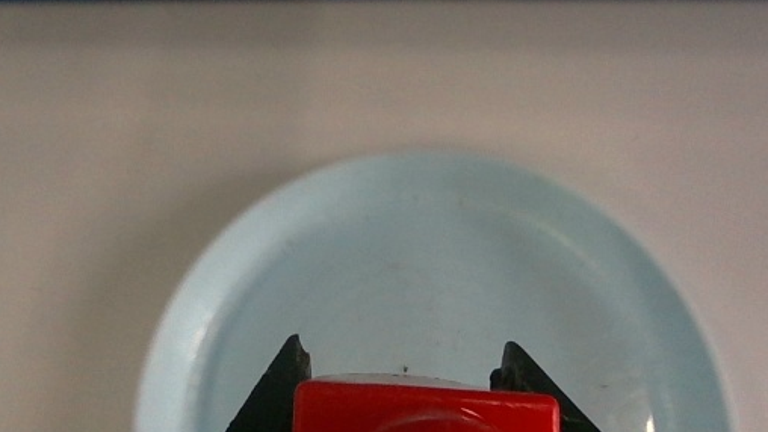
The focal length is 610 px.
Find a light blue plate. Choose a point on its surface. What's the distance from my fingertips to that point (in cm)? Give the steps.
Where the fingertips would meet: pixel (396, 358), depth ≈ 10.1 cm
Light blue plate: pixel (405, 263), depth ≈ 20.9 cm
Forward = object depth − fingertip depth = 20.9 − 10.1 = 10.8 cm
Right of the fingertips ≈ 1.3 cm
Down from the fingertips ≈ -0.9 cm
Total distance = √(forward² + right² + down²) = √(10.8² + 1.3² + (-0.9)²) = 10.9 cm
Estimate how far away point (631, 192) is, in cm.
21.5
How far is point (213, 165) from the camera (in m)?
0.243
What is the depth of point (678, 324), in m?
0.184
